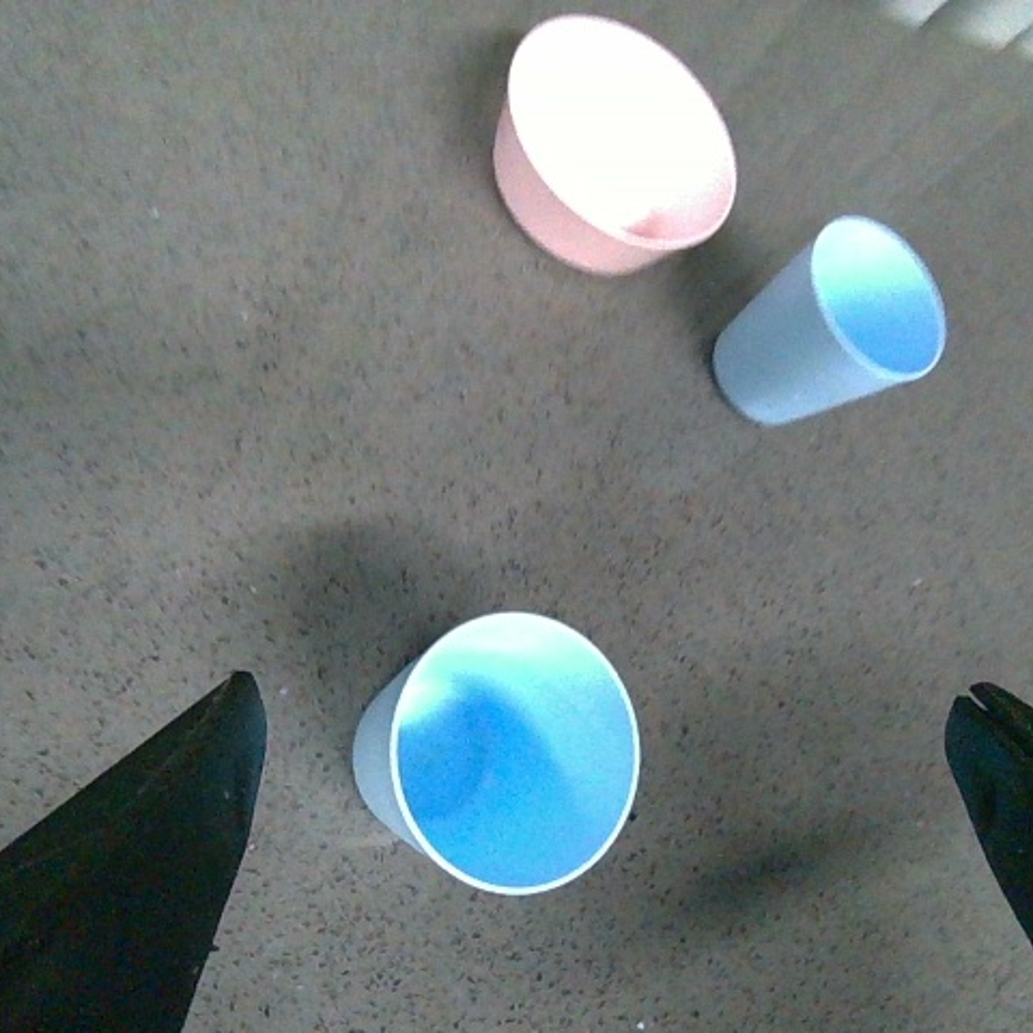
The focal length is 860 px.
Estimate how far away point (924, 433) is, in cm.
48.5
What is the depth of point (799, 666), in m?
0.39
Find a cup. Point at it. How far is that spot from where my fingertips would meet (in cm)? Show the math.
Where the fingertips would meet: pixel (597, 709), depth ≈ 10.2 cm
Cup: pixel (773, 360), depth ≈ 38.0 cm
Forward = object depth − fingertip depth = 38.0 − 10.2 = 27.8 cm
Right of the fingertips ≈ 10.3 cm
Down from the fingertips ≈ -9.6 cm
Distance = √(forward² + right² + down²) = √(27.8² + 10.3² + (-9.6)²) = 31.2 cm
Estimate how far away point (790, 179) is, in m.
0.50
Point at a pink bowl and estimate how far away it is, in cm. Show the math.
Location: (616, 173)
Edges: (500, 124), (734, 175)
Apparent size = √((734 − 500)² + (175 − 124)²) = 239 px
True size ≈ 11.0 cm
Depth = focal length × true size / apparent size = 860 × 11.0 / 239 = 39.6 cm
